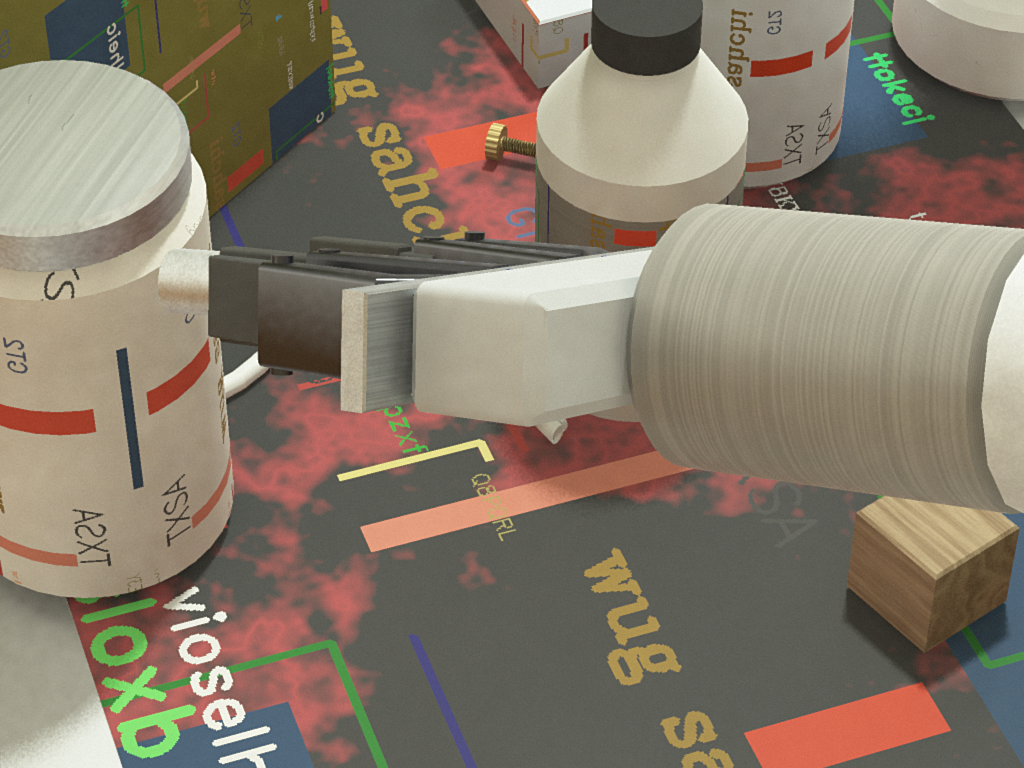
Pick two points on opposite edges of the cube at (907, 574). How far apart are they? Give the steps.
True size: about 4.3 cm
Opposite edges: (849, 566), (1007, 589)
Apparent size = sqrt((1007 - 849)^2 + (589 - 566)^2) = 160 px
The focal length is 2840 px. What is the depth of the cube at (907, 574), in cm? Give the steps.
Depth = focal length * true size / apparent size = 2840 * 4.3 / 160 = 76.3 cm
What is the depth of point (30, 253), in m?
0.693
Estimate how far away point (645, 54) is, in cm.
75.9
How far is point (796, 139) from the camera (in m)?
0.894
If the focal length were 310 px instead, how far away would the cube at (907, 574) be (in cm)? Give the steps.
Depth = focal length * true size / apparent size = 310 * 4.3 / 160 = 8.3 cm
